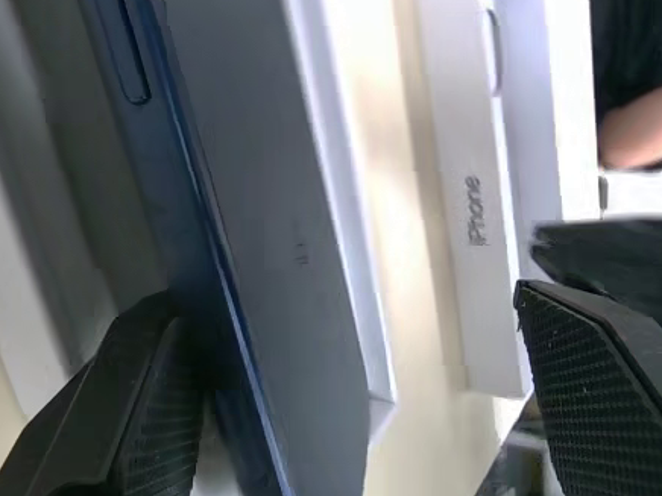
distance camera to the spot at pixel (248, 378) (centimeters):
8.2
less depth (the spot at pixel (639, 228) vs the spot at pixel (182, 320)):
spot at pixel (182, 320)
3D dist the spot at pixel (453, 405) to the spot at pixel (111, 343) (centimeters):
22.2
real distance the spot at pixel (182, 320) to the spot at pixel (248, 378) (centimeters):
1.2
